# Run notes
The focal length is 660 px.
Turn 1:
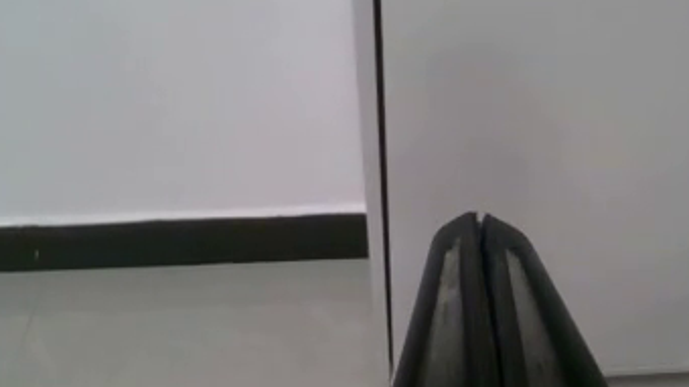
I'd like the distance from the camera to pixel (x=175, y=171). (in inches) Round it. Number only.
30
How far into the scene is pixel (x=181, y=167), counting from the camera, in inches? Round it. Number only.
30
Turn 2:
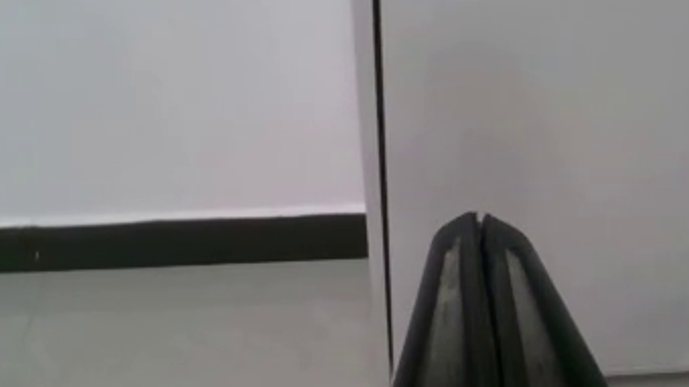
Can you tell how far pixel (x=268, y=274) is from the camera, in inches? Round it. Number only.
33
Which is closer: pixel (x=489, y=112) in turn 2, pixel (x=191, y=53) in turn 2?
pixel (x=489, y=112) in turn 2
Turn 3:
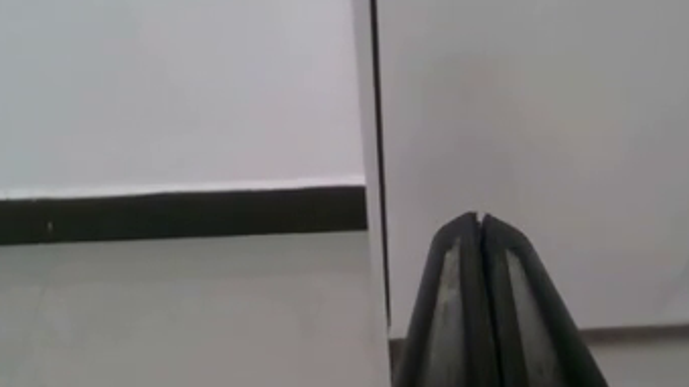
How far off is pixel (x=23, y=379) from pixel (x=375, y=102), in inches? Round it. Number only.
23
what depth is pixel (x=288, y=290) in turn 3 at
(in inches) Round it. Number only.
33
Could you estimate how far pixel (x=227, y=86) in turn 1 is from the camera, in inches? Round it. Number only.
28
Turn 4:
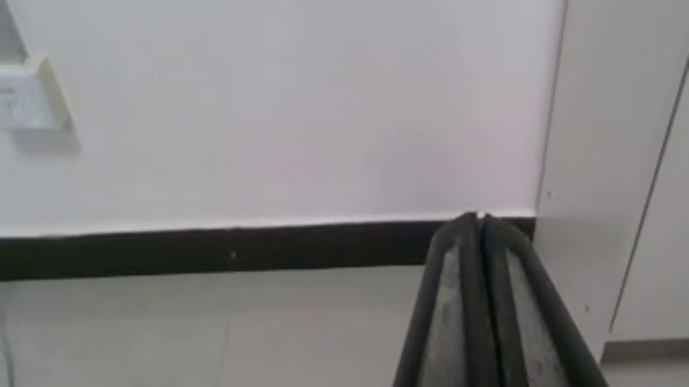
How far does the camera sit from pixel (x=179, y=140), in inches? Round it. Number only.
33
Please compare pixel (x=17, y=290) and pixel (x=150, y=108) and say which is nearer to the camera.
pixel (x=150, y=108)
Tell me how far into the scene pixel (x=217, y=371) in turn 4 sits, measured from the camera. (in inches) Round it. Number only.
33
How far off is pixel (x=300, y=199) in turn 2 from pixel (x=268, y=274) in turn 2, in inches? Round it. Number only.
4
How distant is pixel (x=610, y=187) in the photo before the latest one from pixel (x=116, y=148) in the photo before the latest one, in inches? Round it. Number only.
23
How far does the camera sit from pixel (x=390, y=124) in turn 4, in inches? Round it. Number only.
33
